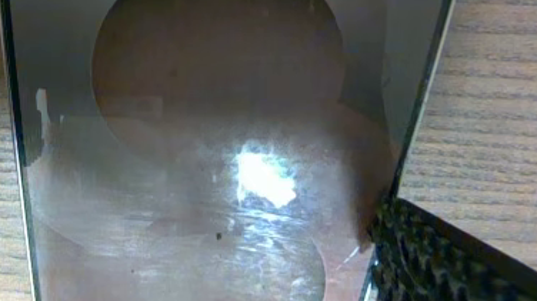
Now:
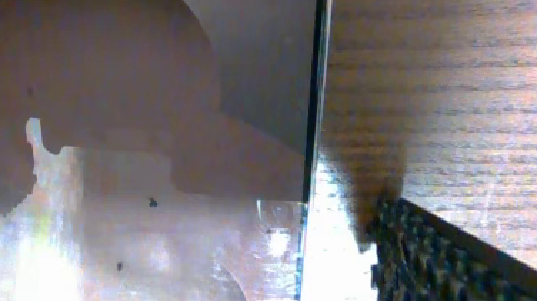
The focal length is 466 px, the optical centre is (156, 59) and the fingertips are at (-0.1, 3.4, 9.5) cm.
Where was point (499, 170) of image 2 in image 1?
out of view
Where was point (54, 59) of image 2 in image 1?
[199, 46]
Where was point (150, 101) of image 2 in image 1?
[276, 89]
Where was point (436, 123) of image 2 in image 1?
[503, 126]
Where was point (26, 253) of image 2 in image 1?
[134, 219]
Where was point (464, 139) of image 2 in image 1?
[525, 142]
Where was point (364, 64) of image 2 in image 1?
[452, 70]
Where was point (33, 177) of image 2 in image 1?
[156, 151]
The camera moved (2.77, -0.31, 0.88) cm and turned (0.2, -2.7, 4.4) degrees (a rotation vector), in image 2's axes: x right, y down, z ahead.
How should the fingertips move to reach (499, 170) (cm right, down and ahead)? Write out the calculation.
Same point in image 1: out of view, so can't triangulate
Estimated depth ~ 9.0 cm
Right of the camera = (x - centre x) * depth / focal length = (499 - 156) * 9.0 / 466 = 6.6 cm
Down from the camera = (y - centre y) * depth / focal length = (170 - 59) * 9.0 / 466 = 2.1 cm
From the fingertips = (right, down, depth) - fingertips = (6.6, 2.1, 9.0) - (-0.1, 3.4, 9.5) = (6.7, -1.3, -0.5) cm
Between the fingers? no
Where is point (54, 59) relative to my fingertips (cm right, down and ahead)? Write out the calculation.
Same point in image 1: (199, 46)
Lens distortion: small
With the camera's turn undone = (199, 46) rotated by (-0.2, 2.7, -4.4) degrees = (220, 43)
Shift in x = 220 - 54 = 166 px
Pixels from centre = 220 - 156 = 64 px
Depth = (focal length * move right - pixels from centre * move ahead) / shift = (466 * 2.77 - 64 * 0.88) / 166 = (1290.82 - 56.32) / 166 = 1234.5 / 166 = 7.4 cm
Right of the camera = (x - centre x) * depth / focal length = (54 - 156) * 7.4 / 466 = -1.6 cm
Down from the camera = (y - centre y) * depth / focal length = (59 - 59) * 7.4 / 466 = 0.0 cm
From the fingertips = (right, down, depth) - fingertips = (-1.6, 0.0, 7.4) - (-0.1, 3.4, 9.5) = (-1.5, -3.4, -2.1) cm
Between the fingers? no
